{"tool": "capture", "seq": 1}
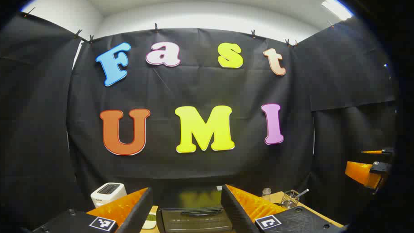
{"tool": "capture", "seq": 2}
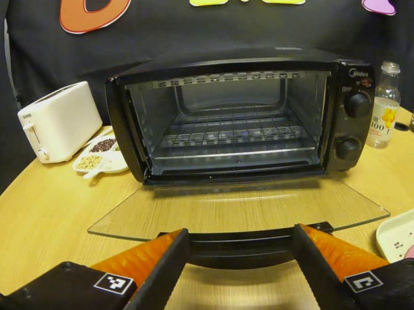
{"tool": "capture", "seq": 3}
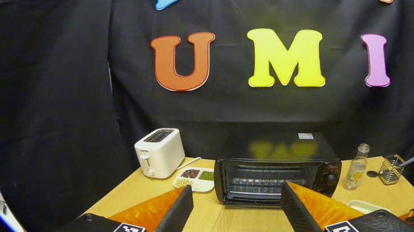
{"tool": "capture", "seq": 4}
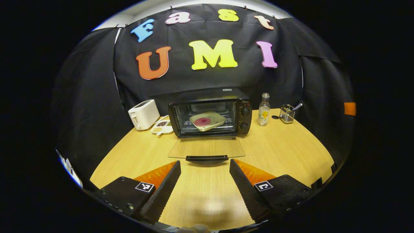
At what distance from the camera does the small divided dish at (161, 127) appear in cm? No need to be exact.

56 cm.

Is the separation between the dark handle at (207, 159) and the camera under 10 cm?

No.

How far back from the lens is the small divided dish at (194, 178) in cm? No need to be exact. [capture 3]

64 cm.

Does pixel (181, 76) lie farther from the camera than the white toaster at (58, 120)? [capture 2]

No.

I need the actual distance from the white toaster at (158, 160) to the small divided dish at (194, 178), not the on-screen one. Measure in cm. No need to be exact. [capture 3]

15 cm.

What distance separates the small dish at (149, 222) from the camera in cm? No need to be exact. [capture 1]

44 cm.

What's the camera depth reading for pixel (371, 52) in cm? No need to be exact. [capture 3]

55 cm.

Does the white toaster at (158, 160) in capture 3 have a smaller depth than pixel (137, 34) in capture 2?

No.

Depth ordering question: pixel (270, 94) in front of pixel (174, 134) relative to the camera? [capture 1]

No.

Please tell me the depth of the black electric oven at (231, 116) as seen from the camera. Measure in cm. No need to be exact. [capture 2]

43 cm.

